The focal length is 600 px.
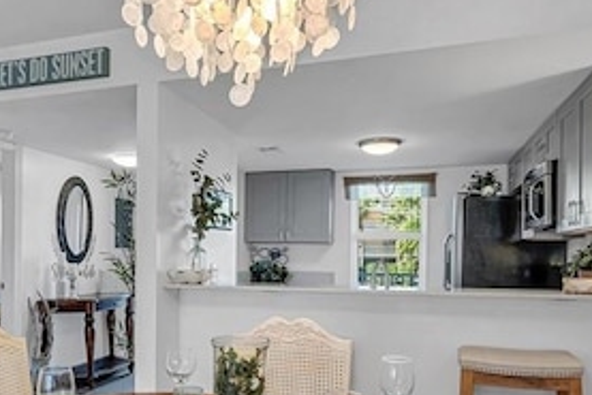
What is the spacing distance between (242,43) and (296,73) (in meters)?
1.54

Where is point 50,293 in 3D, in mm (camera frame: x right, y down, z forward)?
(-2259, 872, 5205)

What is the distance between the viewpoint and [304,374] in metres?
2.14

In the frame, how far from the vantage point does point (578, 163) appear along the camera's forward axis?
349 centimetres

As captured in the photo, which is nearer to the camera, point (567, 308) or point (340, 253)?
point (567, 308)

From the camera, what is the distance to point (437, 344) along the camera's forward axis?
2864 millimetres

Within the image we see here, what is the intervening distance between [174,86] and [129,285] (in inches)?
132

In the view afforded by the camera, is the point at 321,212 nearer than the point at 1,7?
No

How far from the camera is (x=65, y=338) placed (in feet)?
17.1

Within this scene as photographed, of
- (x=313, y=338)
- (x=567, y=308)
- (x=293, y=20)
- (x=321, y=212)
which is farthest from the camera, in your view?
(x=321, y=212)

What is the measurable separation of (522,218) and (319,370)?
3354 millimetres

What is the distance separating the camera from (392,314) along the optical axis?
2.93 meters

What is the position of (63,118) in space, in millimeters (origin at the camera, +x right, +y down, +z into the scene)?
(-1510, -503, 3825)

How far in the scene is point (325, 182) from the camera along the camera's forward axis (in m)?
6.41

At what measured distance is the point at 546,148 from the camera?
14.3ft

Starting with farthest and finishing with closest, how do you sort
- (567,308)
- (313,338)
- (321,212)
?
(321,212), (567,308), (313,338)

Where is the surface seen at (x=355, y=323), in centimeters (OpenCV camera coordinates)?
(28, 63, 298)

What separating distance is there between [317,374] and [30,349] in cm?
368

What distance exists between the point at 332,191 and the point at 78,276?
2720mm

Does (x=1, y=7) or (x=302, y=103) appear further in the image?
(x=302, y=103)

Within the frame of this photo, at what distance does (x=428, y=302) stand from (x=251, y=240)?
376 cm

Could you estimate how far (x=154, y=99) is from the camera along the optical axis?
3.09 metres

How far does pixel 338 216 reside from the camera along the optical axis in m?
6.56
